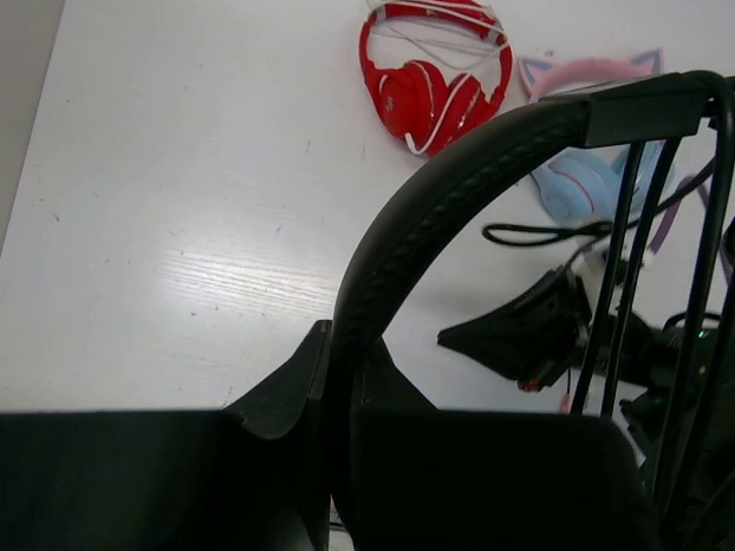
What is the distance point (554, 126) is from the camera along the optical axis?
0.310ft

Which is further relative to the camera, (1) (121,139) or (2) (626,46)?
(2) (626,46)

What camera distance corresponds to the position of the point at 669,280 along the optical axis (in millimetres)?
556

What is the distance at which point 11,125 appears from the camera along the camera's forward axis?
480 mm

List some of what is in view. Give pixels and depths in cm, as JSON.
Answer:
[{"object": "black headphones", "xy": [462, 171], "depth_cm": 9.7}]

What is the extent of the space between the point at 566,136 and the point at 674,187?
1.926 feet

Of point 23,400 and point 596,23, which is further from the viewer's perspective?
point 596,23

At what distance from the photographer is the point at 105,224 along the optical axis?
0.51 metres

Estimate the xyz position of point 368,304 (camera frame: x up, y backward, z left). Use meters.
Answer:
(-0.006, -0.102, 0.000)

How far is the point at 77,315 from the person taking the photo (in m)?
0.50

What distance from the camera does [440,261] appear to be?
53.6 centimetres

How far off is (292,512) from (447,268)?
487 mm

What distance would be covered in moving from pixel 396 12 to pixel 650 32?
0.33 meters

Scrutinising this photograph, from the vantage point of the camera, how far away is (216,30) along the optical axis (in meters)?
0.54

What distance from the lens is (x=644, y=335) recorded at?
38.1 centimetres

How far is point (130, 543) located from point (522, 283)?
1.800 feet

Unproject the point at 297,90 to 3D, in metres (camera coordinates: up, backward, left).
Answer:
(0.216, -0.541, 0.082)

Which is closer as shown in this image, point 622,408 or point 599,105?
point 599,105
